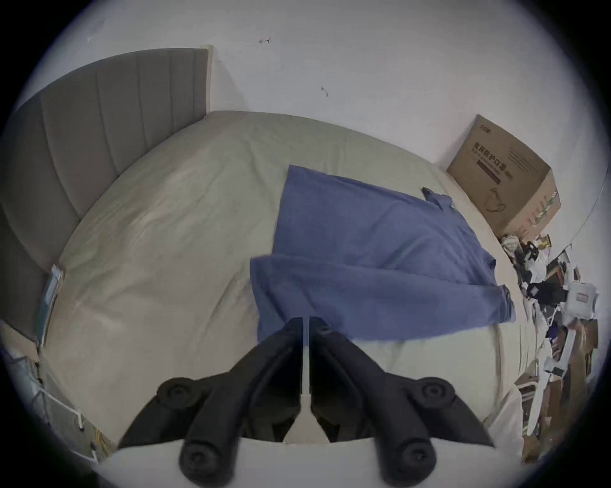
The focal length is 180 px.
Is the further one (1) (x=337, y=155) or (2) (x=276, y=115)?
(2) (x=276, y=115)

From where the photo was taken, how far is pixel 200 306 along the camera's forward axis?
0.182 m

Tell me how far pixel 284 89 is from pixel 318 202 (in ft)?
2.461

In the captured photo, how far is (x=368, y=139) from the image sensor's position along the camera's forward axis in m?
0.744

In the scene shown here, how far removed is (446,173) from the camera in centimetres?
86.5

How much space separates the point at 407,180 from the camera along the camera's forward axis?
53.2 cm

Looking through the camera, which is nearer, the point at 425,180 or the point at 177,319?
the point at 177,319

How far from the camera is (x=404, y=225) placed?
36.3 centimetres

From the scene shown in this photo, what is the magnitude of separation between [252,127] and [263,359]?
712 millimetres

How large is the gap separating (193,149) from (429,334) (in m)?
0.673

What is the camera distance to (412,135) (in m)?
0.788

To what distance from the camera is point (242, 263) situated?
8.99 inches

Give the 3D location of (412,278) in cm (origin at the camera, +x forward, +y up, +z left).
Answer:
(26.1, -5.6, -17.5)

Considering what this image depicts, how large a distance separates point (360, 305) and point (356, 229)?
143 mm

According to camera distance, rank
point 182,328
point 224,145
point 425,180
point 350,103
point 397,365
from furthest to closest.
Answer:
1. point 350,103
2. point 425,180
3. point 224,145
4. point 397,365
5. point 182,328

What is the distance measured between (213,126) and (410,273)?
0.765 metres

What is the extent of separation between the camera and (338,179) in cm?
40.7

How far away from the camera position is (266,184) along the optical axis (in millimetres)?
343

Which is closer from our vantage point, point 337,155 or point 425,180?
point 337,155

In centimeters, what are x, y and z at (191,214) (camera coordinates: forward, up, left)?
(26.0, 5.1, 19.0)

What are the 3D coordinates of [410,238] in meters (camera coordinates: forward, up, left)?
(0.340, 0.014, -0.221)

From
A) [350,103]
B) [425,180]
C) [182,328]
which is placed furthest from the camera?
[350,103]

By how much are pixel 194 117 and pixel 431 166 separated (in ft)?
4.068
